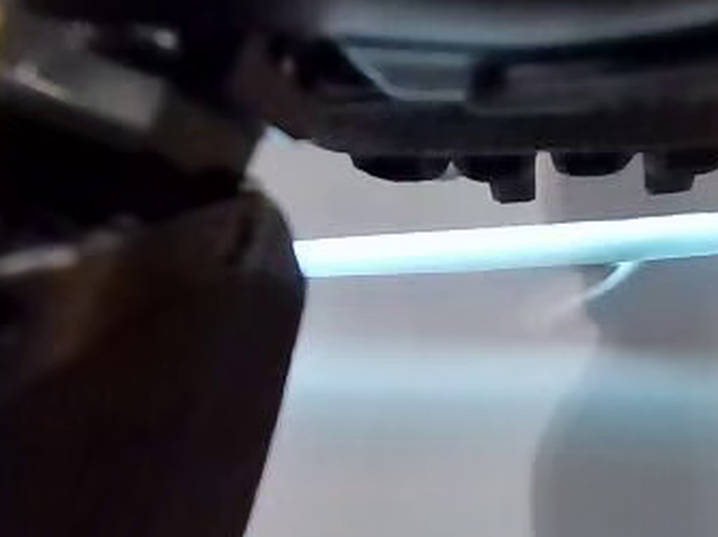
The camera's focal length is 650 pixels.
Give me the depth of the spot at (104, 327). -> 4.4 cm
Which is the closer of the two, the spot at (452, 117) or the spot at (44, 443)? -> the spot at (44, 443)
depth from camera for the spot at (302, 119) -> 7.2 cm
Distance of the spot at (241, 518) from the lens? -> 6.2 cm
